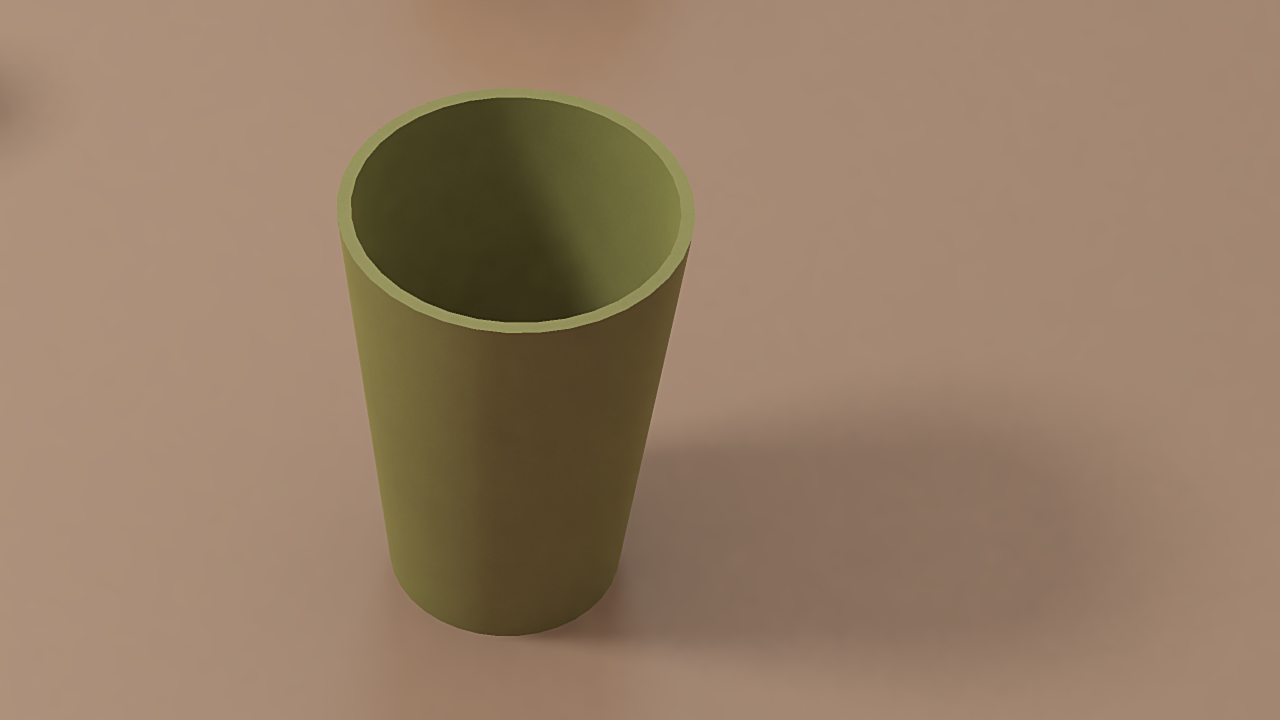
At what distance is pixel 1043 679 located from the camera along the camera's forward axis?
0.90 m

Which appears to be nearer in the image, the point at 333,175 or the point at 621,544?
the point at 621,544

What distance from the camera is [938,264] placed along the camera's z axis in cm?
99.1

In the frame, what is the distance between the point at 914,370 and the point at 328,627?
0.17m

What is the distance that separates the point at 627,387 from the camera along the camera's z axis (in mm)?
843

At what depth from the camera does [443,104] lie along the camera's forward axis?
0.86m

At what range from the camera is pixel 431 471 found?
85.7cm

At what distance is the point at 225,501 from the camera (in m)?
0.92

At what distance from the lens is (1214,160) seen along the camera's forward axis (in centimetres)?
102.4

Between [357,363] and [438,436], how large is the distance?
0.379 ft

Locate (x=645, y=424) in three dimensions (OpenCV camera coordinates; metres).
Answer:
(0.001, 0.014, 0.868)

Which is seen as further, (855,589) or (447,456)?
(855,589)

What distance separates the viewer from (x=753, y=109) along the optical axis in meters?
1.03

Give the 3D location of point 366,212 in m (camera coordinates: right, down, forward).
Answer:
(-0.059, -0.032, 0.853)

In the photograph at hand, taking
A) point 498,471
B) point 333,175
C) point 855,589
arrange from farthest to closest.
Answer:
point 333,175 > point 855,589 > point 498,471

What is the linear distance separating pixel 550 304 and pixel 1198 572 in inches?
6.51

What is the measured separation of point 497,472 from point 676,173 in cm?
7.5

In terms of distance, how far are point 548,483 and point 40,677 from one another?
0.414 ft

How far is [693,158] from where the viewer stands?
1.01 meters

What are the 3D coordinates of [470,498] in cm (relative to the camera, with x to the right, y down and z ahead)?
(-3.7, 3.0, 85.8)

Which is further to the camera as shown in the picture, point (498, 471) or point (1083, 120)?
point (1083, 120)

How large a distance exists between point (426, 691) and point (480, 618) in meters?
0.02

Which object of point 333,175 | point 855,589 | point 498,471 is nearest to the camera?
point 498,471
